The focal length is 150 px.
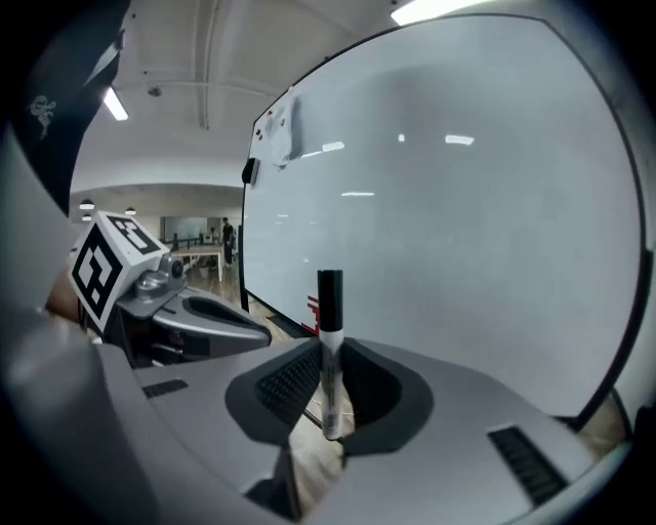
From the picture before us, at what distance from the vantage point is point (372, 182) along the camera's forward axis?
26.4cm

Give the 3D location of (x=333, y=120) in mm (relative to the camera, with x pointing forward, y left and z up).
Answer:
(303, -9, 349)

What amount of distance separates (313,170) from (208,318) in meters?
0.380

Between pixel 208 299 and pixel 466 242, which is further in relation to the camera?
pixel 466 242

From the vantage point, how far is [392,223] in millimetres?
249

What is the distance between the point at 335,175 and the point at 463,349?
1.334ft

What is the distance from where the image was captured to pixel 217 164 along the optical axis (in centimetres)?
246.8

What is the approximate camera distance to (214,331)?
9.5 cm

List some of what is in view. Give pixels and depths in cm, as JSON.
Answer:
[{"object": "whiteboard marker", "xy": [330, 308], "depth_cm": 10.3}]

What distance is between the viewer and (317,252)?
14.48 inches

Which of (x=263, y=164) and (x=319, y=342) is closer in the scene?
(x=319, y=342)

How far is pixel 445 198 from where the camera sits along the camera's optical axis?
190 mm

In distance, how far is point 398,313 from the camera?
9.87 inches

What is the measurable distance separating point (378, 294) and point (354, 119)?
378mm

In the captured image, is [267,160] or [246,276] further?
[246,276]

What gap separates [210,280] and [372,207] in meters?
4.628

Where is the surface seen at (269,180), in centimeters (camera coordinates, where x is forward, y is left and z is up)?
(50.0, 21.9, 29.2)

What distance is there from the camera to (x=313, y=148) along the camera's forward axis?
35.3 cm
